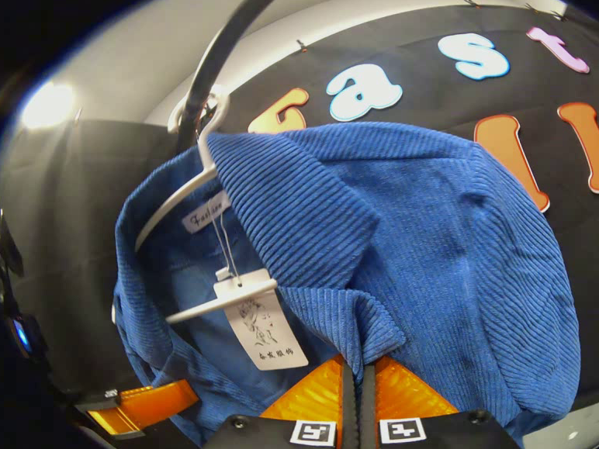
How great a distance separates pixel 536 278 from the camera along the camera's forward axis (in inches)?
3.70

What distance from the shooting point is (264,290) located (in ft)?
0.57

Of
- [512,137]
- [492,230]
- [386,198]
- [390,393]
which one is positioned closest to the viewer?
[390,393]

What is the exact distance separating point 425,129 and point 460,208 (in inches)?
2.36

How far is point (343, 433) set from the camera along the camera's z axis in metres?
0.06

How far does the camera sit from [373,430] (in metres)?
0.05

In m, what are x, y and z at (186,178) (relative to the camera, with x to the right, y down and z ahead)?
(-0.098, -0.045, 0.196)

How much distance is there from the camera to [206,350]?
196 mm

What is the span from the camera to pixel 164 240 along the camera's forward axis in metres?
0.21

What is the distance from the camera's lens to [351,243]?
0.12m

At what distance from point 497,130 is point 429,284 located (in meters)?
0.67

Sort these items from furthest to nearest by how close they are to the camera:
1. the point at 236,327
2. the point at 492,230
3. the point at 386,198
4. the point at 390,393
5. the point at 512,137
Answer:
1. the point at 512,137
2. the point at 236,327
3. the point at 386,198
4. the point at 492,230
5. the point at 390,393

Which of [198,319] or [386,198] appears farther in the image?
[198,319]

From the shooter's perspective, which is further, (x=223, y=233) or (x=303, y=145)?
(x=223, y=233)

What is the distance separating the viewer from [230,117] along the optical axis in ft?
3.00

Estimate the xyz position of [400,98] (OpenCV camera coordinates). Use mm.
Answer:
(283, -451, 635)

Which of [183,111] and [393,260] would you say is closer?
[393,260]

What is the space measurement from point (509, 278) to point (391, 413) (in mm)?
105

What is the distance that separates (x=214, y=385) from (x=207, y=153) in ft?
0.71

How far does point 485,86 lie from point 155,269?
899 millimetres

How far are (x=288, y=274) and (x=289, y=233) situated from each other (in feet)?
0.08

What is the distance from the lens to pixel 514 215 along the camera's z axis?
0.10 m

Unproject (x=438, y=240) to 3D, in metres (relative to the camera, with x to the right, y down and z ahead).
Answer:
(0.078, 0.009, 0.125)
